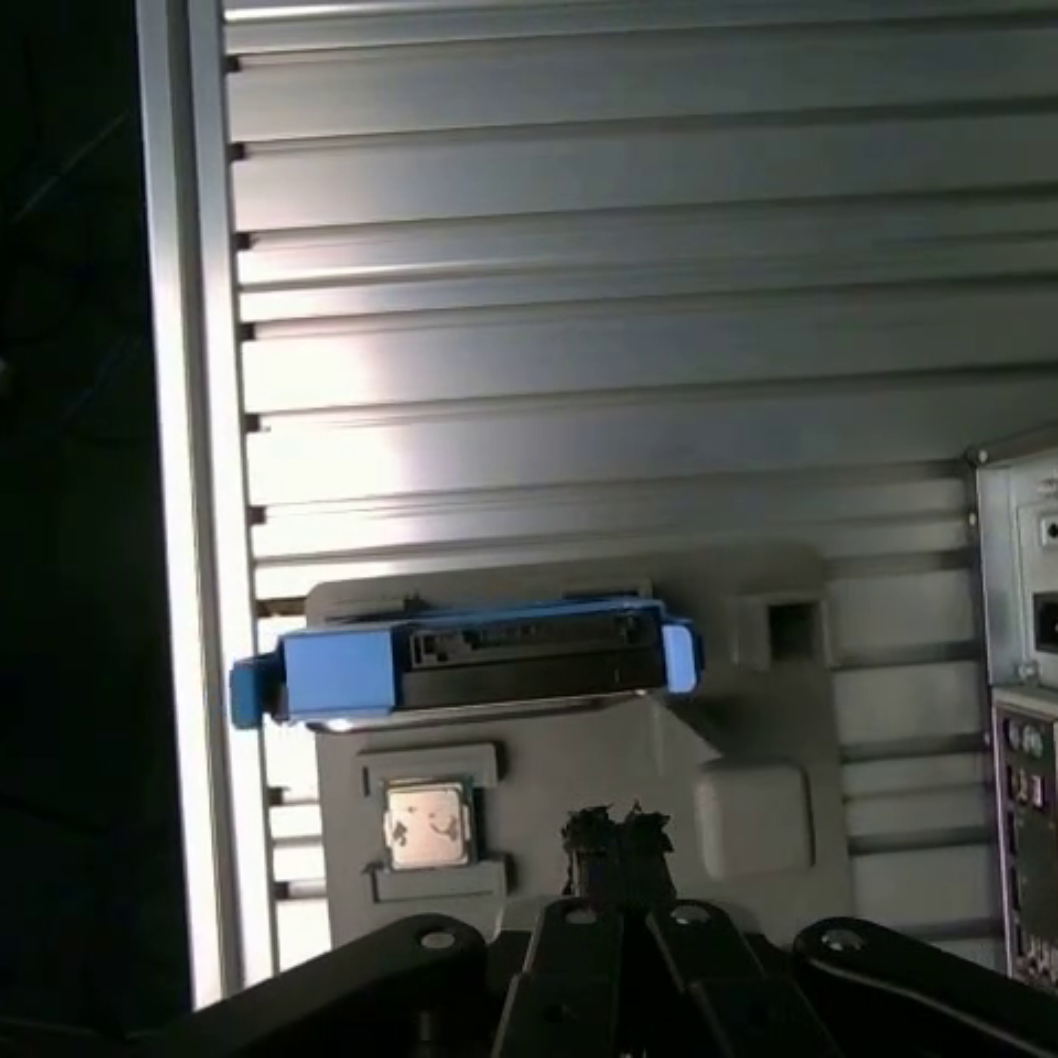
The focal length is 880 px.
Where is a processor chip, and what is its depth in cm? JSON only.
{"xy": [428, 814], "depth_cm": 34.4}
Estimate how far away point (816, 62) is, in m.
0.38
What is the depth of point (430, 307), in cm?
37.1
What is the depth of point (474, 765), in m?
0.35
